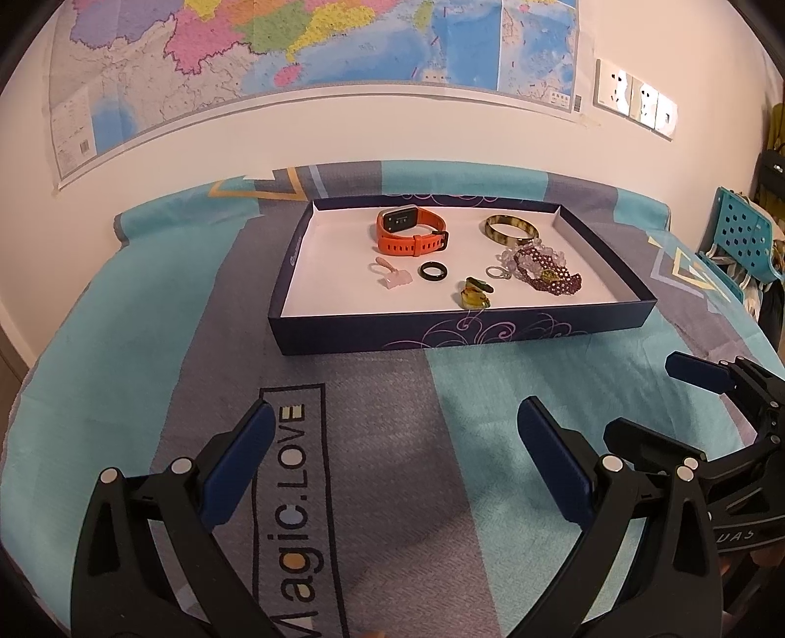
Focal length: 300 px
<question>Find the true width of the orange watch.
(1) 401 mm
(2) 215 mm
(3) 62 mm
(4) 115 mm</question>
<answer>(3) 62 mm</answer>
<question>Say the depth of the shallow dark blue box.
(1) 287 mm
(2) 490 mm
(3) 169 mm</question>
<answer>(3) 169 mm</answer>
